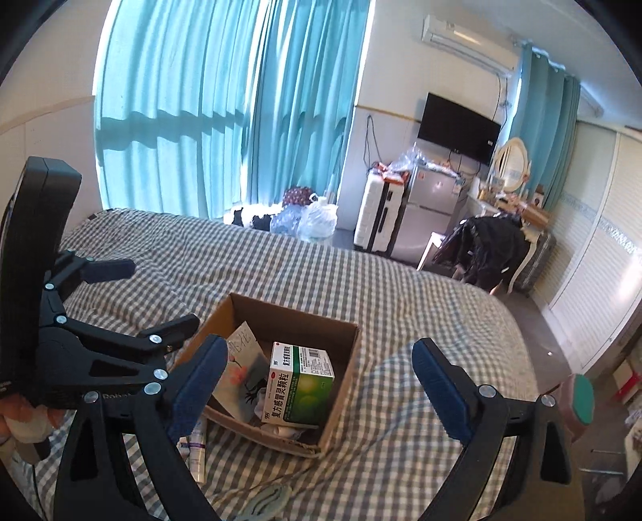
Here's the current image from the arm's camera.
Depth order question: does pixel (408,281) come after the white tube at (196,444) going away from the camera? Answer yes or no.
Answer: yes
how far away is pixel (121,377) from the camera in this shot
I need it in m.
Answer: about 0.08 m
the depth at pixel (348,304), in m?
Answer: about 0.52 m
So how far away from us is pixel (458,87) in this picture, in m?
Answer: about 1.41 m
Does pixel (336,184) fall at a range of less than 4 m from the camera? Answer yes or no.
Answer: yes
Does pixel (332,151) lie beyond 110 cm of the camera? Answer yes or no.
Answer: yes
